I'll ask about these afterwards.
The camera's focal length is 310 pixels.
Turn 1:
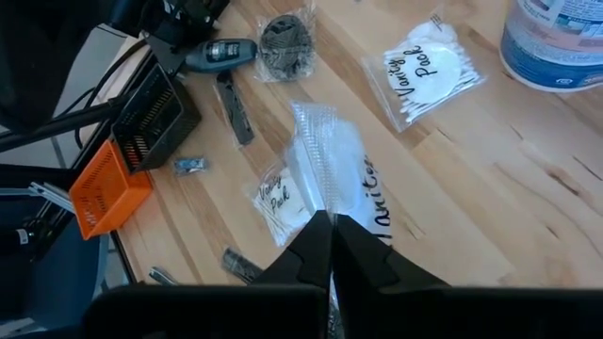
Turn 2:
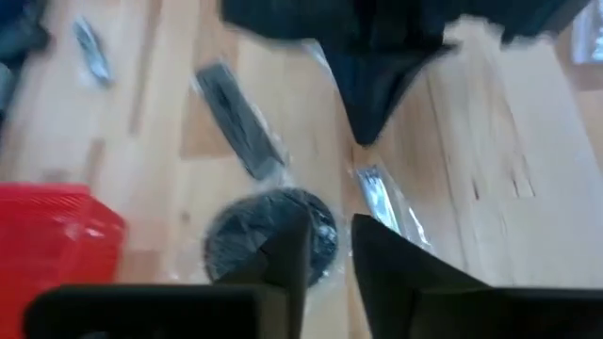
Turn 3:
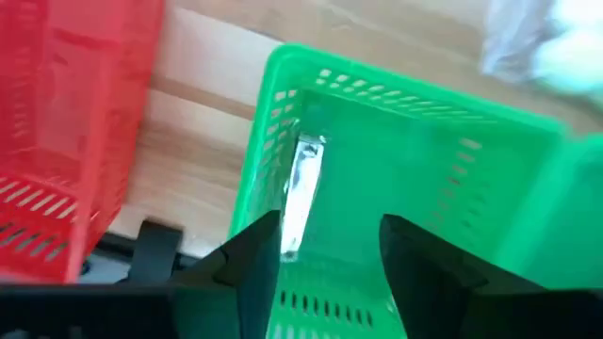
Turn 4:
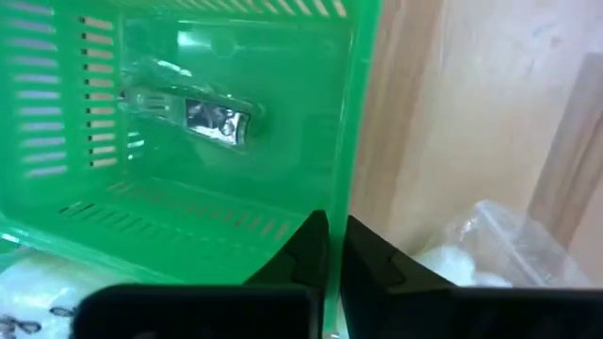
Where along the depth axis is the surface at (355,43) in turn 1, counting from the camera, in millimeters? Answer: 379
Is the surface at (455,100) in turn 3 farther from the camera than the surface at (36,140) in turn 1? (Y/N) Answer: N
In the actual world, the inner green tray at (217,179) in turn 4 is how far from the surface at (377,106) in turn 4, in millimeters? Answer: 90
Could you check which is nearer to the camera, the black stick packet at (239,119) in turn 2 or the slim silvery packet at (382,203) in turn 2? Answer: slim silvery packet
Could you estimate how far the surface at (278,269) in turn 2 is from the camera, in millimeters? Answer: 64
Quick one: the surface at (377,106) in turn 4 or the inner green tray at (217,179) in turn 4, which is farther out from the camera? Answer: inner green tray at (217,179) in turn 4
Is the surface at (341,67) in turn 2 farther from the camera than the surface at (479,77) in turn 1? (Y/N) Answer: N
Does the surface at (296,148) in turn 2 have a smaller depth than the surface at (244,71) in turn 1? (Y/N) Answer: Y
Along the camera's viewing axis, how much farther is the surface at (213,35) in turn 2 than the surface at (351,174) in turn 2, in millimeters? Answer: 69
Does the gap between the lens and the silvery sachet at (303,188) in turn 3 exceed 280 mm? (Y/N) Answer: N
